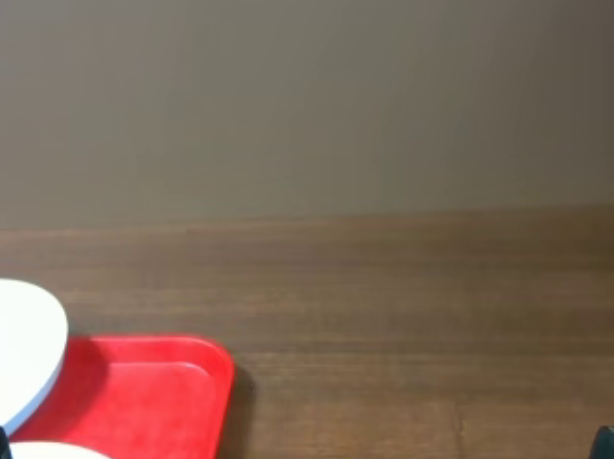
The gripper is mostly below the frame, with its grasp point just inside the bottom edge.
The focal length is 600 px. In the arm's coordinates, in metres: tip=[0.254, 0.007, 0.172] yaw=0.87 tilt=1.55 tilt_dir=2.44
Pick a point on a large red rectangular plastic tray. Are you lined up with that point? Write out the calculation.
Large red rectangular plastic tray: pixel (133, 404)
Spot straight below the gripper: below the image
Gap right in the image ≈ -0.118 m
Gap up in the image ≈ 0.222 m
Image right, in the arm's axes = (cos(yaw), sin(yaw)) = (cos(0.87), sin(0.87)) = (0.645, 0.764)
Image up, in the arm's axes = (-sin(yaw), cos(yaw)) = (-0.764, 0.645)
Move = gap right × image right + gap up × image up = -0.118 × (0.645, 0.764) + 0.222 × (-0.764, 0.645) = (-0.246, 0.053) m
Target = tip + move = (0.254, 0.007) + (-0.246, 0.053) = (0.008, 0.060) m
Length of the move = √((-0.246)² + 0.053²) = 0.252 m
Lined up (within 0.02 m)? 0.252 ≥ 0.02, so no
